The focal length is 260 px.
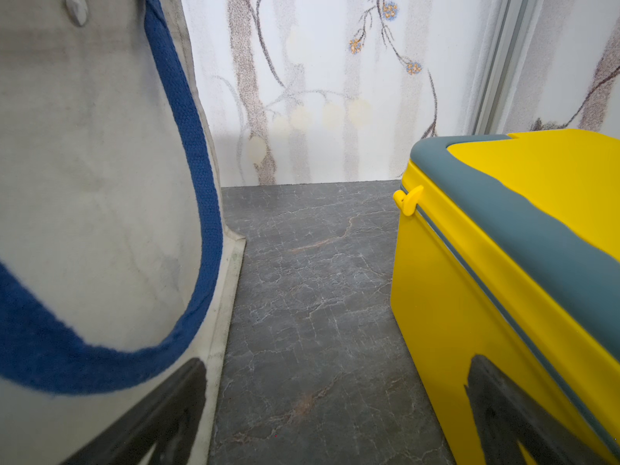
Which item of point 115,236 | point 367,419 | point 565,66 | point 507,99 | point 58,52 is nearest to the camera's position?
point 58,52

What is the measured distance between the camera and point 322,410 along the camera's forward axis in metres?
0.196

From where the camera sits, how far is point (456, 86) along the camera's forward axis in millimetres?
420

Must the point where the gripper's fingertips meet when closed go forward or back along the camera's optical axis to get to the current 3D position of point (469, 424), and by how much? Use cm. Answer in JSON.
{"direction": "forward", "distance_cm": 4.0}

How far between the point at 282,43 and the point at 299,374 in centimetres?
42.0

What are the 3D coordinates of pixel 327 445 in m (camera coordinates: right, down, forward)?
(0.013, 0.134, 0.180)

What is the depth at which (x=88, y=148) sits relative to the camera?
0.403ft

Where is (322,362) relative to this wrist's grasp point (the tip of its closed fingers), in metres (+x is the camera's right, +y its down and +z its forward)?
(0.003, 0.054, 0.129)

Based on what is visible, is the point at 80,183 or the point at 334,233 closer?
the point at 80,183

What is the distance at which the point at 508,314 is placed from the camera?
98mm

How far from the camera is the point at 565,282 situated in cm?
7.9

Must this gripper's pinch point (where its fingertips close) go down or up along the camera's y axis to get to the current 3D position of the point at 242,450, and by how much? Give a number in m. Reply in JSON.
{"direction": "down", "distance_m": 0.088}

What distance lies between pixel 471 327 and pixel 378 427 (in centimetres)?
10.7

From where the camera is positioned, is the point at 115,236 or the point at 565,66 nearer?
the point at 115,236

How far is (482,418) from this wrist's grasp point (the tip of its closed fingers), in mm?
50

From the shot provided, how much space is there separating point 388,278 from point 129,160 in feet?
0.828

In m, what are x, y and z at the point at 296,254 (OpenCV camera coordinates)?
(-0.015, 0.026, 0.340)

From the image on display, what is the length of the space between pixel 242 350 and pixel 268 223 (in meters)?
0.193

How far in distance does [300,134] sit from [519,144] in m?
0.358

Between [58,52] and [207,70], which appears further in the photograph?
[207,70]

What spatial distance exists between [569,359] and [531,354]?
14 millimetres

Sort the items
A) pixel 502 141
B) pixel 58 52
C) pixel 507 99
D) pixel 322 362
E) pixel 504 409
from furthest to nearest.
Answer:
pixel 507 99
pixel 322 362
pixel 502 141
pixel 58 52
pixel 504 409

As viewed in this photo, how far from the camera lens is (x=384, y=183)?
473 millimetres

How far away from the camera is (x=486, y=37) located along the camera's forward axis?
1.250 feet

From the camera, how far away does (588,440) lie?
72mm

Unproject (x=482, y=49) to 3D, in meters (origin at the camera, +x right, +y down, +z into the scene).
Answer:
(0.278, -0.274, 0.390)

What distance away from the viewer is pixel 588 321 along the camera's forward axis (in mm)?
71
